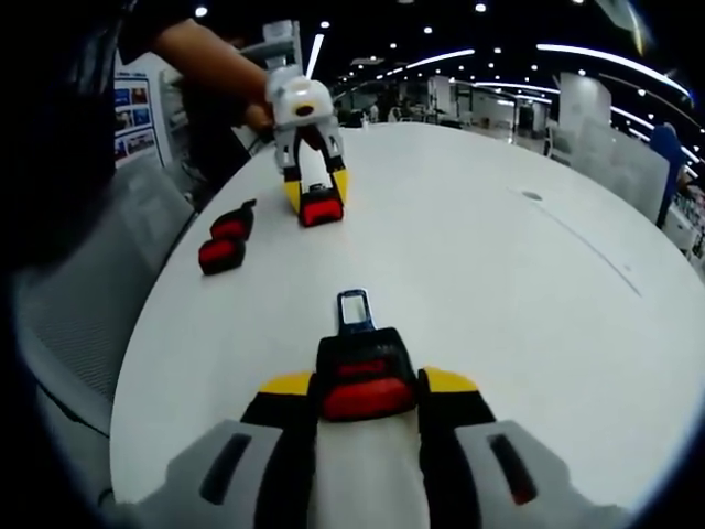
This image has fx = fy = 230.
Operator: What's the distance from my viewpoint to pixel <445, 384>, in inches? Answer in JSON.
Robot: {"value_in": 3.4}
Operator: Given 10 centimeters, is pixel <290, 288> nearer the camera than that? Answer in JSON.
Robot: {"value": false}
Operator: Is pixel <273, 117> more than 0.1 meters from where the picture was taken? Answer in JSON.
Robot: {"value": true}
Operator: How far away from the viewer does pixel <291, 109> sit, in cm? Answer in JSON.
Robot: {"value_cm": 22.2}
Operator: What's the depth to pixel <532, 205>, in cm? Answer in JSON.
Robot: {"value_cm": 29.4}
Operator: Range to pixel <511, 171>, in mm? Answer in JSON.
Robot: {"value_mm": 441}
